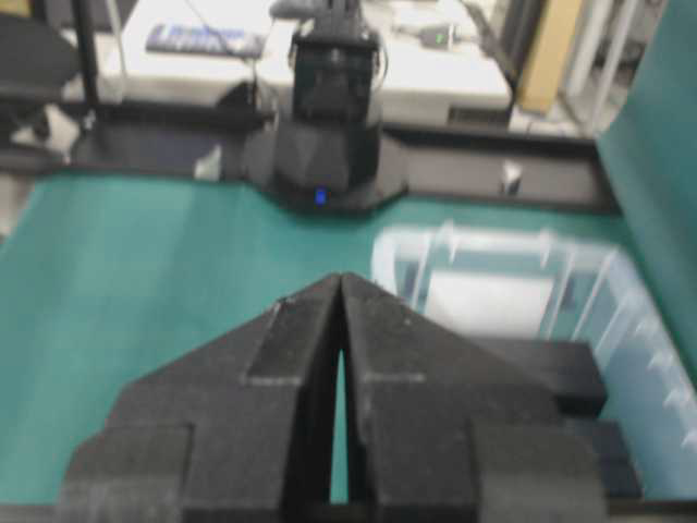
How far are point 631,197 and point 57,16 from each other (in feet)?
7.642

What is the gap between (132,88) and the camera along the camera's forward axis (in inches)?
44.06

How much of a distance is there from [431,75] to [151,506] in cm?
115.3

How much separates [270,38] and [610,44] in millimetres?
1786

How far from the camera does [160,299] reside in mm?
674

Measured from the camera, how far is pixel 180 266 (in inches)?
28.10

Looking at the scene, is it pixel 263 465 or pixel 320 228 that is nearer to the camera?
pixel 263 465

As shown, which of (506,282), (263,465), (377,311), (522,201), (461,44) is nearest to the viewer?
(263,465)

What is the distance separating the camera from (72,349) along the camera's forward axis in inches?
24.22

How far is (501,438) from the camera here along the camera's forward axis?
0.079m

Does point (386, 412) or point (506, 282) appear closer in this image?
point (386, 412)

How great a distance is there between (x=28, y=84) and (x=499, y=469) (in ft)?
5.564

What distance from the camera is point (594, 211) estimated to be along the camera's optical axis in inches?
33.45

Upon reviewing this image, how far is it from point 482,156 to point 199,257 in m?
0.408

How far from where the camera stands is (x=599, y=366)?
1.739 ft

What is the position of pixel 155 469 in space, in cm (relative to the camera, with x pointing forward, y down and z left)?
(7.9, 2.2, 2.1)

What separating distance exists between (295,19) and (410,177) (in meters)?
0.586

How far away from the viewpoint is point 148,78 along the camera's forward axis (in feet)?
3.641

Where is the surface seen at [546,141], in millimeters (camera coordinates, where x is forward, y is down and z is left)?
(935, -171, -266)

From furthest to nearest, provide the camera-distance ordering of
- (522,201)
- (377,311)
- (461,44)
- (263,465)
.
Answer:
(461,44) > (522,201) > (377,311) > (263,465)

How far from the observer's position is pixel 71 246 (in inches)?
28.47

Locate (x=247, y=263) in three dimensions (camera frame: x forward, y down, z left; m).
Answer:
(0.726, -0.008, 0.099)

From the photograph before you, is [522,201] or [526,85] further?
[526,85]
